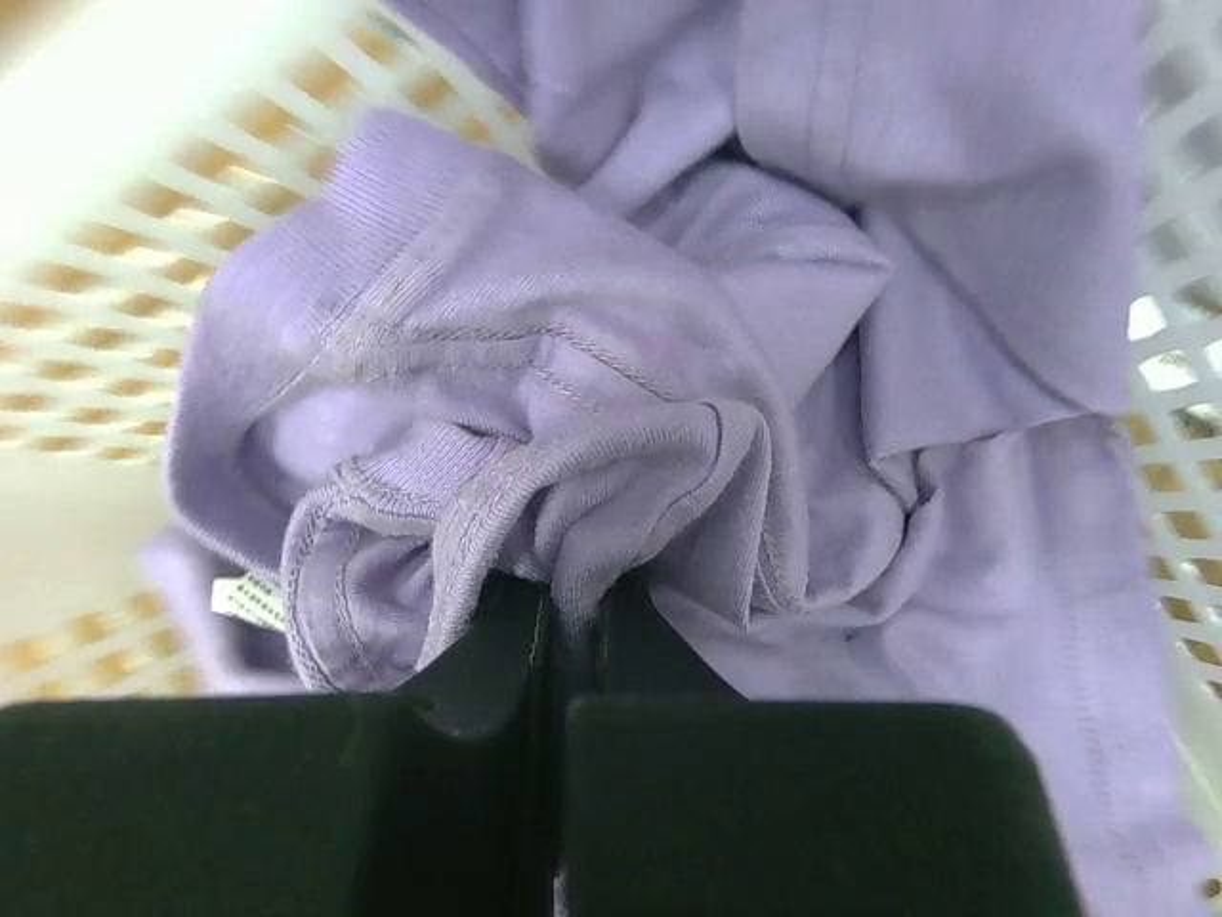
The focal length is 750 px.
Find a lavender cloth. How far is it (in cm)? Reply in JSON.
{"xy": [468, 367], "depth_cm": 11.2}
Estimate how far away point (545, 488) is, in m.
0.104
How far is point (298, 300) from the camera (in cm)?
10.8
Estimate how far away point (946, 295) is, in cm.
14.7
